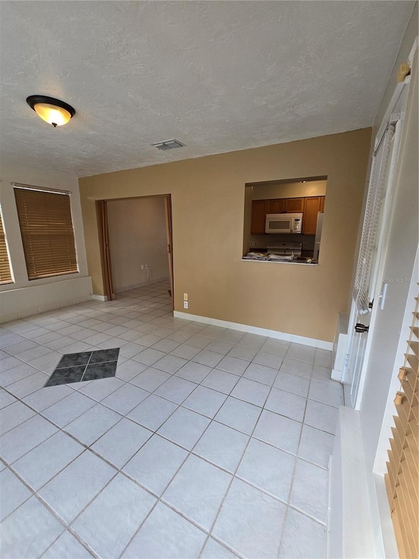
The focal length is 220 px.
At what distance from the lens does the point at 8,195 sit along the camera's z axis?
135 inches

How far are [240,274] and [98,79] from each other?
238 centimetres

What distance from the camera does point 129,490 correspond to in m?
1.23

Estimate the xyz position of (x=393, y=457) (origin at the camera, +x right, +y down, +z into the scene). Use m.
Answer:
(0.59, 0.57, 0.72)

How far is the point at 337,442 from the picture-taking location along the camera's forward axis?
1181 millimetres

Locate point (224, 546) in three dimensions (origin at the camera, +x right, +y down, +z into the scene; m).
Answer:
(0.07, 1.20, 1.01)

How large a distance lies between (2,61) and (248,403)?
9.49ft

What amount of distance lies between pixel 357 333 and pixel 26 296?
4579 mm

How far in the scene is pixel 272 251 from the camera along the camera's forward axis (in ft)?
16.7

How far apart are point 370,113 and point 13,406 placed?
384 centimetres

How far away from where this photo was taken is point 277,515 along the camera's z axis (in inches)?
44.3

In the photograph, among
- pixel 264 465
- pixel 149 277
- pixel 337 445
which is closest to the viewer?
pixel 337 445

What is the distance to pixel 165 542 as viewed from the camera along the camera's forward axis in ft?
3.35

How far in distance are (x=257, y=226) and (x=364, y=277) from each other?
11.8ft

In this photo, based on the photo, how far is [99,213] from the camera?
14.1ft

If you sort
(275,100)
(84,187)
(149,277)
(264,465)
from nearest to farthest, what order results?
(264,465)
(275,100)
(84,187)
(149,277)

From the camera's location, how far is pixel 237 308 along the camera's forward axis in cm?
324

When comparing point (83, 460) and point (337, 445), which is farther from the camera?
point (83, 460)

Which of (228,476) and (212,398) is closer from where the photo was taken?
(228,476)

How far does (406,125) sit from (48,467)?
265 cm

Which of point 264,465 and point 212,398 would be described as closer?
point 264,465

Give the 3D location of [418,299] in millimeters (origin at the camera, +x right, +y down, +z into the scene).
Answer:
(629, 59, 676)

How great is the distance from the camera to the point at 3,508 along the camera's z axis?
114 cm
